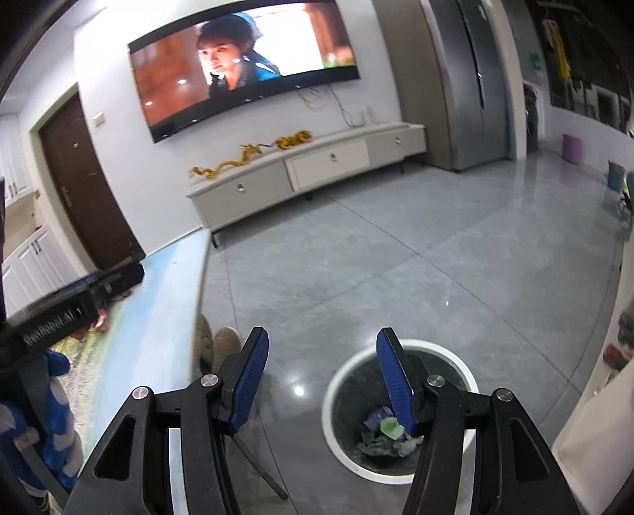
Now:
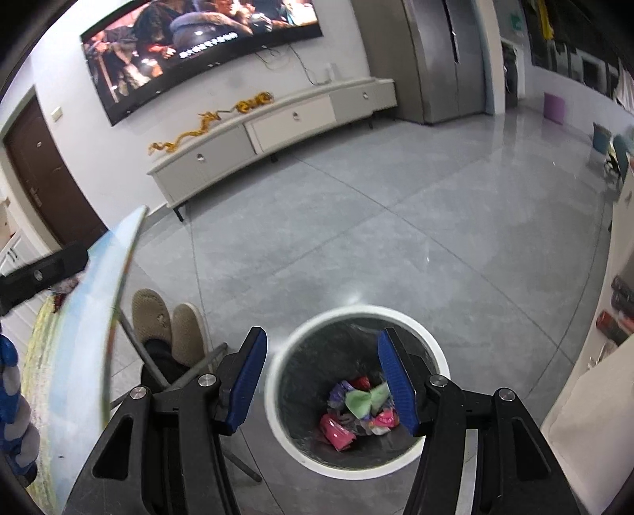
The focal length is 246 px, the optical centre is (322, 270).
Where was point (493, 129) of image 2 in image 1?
[515, 175]
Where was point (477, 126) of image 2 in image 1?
[500, 173]
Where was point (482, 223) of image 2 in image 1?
[504, 269]
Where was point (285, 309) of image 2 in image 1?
[323, 342]
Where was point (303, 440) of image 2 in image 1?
[354, 452]
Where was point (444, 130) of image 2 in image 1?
[470, 177]
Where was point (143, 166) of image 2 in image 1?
[182, 189]
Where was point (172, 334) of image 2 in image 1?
[213, 354]
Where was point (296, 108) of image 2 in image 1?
[334, 149]
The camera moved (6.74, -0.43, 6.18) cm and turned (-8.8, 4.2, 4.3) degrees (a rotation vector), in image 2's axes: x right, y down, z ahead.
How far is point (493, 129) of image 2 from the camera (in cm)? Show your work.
In image 1: (515, 175)
Lens distortion: too large to triangulate
Depth ≈ 132.3 cm
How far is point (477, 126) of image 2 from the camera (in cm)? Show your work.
In image 1: (500, 173)
Lens distortion: too large to triangulate
Depth ≈ 138.7 cm
